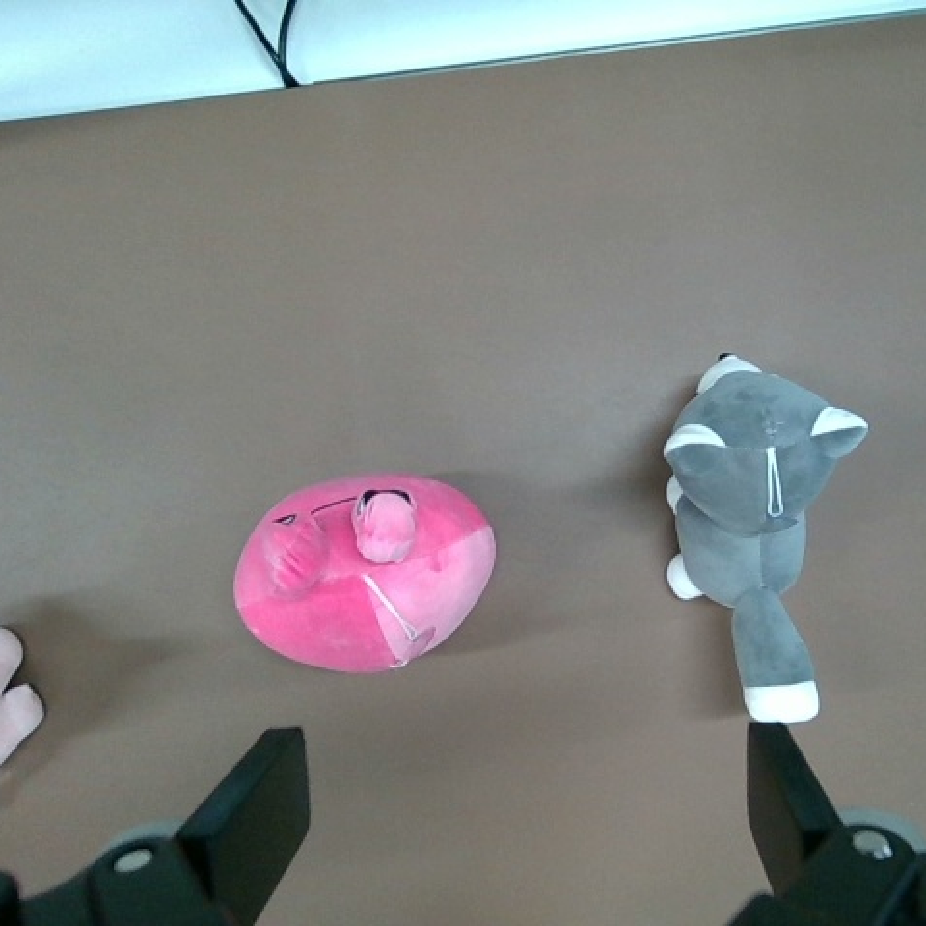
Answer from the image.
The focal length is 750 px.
Input: How much more must the gripper move forward for its fingers to be level with the pink toy at x=361, y=570?
Output: about 32.2 cm
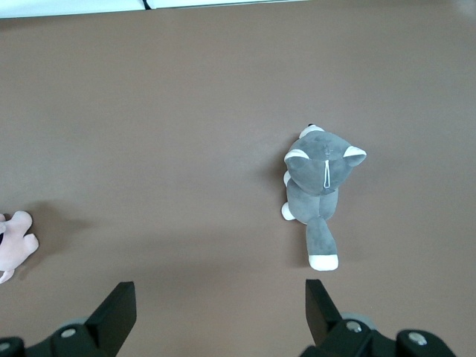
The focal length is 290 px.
Input: How much more must the gripper move forward for its fingers to be level with the toy at x=320, y=160?
Output: about 32.9 cm
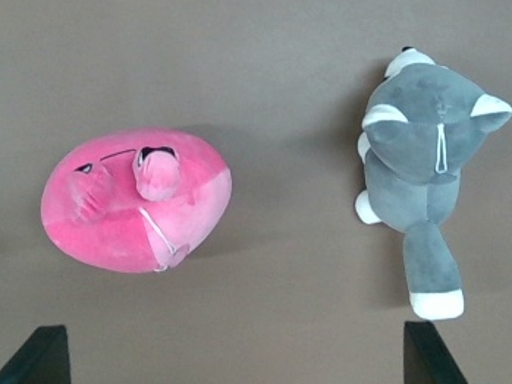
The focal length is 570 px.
Input: How much more must the gripper move forward for its fingers to be level with the pink toy at x=132, y=201?
Output: about 33.9 cm
